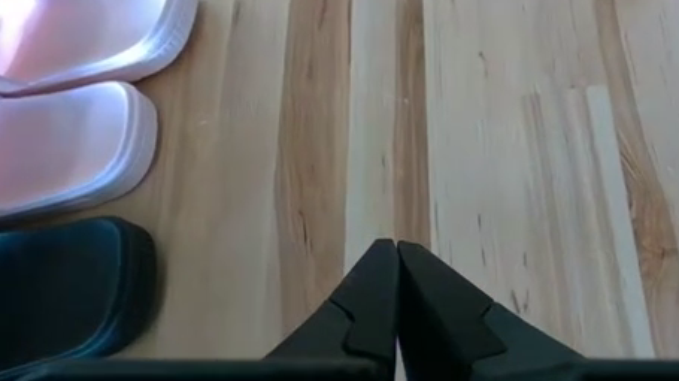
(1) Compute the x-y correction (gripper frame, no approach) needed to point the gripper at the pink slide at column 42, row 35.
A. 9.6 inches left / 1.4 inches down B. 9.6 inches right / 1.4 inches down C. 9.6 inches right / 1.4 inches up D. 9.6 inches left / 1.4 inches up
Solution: D
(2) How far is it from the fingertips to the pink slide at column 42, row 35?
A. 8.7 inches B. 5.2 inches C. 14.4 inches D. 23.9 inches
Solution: C
